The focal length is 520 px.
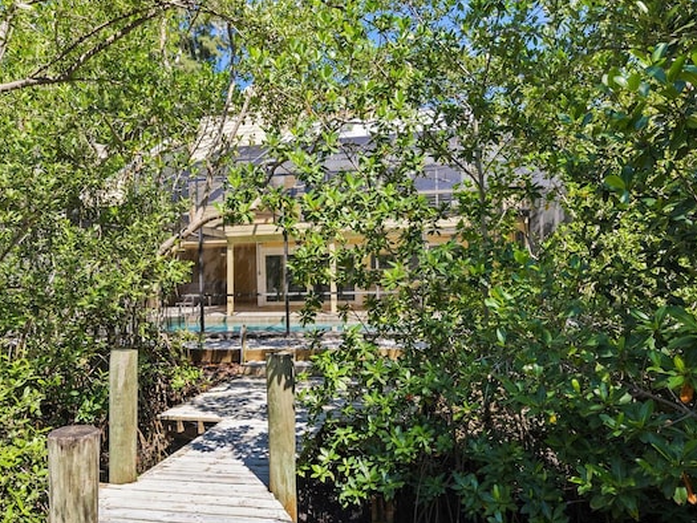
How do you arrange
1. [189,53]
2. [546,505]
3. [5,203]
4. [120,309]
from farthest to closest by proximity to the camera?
[189,53] → [120,309] → [5,203] → [546,505]

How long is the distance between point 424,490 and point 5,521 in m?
3.12

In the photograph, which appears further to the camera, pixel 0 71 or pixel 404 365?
pixel 0 71

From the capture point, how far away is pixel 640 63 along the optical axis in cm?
199

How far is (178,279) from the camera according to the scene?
6.10 meters

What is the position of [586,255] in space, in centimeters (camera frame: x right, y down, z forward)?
(188, -4, 419)

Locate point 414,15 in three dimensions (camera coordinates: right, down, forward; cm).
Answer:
(60, -223, 480)

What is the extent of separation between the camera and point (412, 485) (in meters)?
4.32

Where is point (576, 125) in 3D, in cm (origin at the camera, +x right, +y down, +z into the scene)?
(152, -91, 355)

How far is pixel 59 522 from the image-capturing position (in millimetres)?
2496

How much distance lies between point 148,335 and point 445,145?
460 cm

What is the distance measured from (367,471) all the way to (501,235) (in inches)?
87.7

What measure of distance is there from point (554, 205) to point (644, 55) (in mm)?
4150

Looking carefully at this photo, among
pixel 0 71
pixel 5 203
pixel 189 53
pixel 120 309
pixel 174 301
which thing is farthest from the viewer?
pixel 189 53

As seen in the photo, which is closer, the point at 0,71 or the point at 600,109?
the point at 600,109

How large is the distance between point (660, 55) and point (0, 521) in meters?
4.82

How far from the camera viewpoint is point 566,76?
145 inches

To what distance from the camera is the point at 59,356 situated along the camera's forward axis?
16.8 feet

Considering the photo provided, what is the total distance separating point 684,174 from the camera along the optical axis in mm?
2241

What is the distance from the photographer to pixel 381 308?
14.5ft

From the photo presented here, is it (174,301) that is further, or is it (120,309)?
(174,301)

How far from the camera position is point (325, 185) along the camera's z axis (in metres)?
3.85

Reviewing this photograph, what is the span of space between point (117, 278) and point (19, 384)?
156 cm
